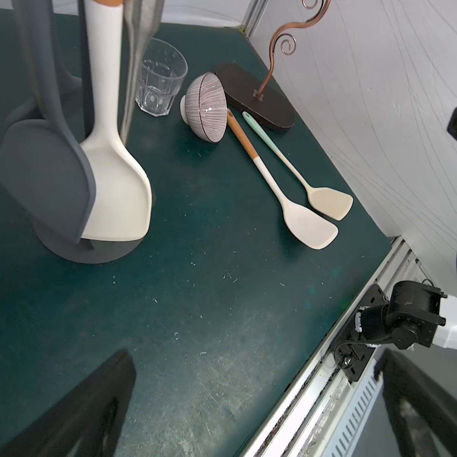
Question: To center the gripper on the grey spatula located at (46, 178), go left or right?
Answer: Hmm, left.

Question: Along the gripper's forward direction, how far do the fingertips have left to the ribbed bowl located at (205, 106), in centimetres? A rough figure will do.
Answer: The ribbed bowl located at (205, 106) is 42cm ahead.

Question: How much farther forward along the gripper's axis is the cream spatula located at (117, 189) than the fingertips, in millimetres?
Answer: Around 162mm to go.

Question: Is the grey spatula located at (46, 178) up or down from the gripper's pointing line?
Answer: Go up.

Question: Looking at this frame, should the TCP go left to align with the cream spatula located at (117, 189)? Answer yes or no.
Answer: Yes

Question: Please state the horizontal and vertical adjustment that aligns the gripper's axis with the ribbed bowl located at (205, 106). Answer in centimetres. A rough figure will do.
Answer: Shift 9cm left and 5cm up.

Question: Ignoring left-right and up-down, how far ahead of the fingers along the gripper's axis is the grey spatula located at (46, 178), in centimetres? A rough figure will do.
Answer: About 15cm.

